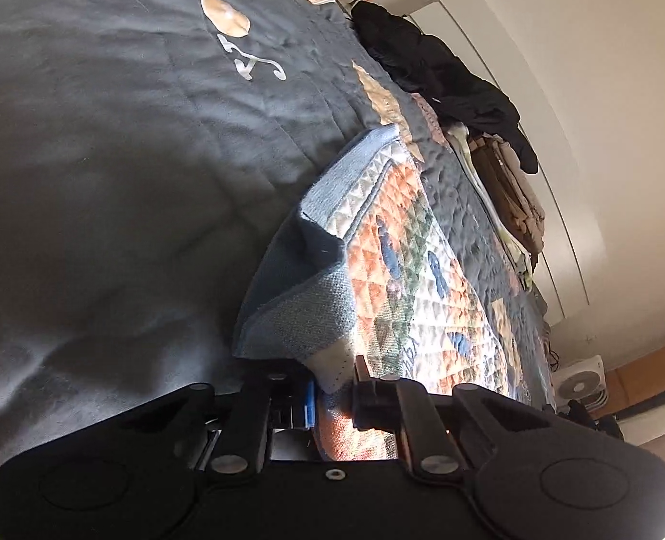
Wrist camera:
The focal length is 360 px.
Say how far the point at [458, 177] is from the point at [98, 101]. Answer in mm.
956mm.

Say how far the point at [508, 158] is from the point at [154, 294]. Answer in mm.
1245mm.

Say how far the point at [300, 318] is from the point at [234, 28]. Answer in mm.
277mm.

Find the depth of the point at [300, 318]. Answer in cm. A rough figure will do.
12cm.

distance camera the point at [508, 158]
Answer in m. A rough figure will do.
1.09m.

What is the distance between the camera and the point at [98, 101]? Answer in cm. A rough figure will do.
13cm.

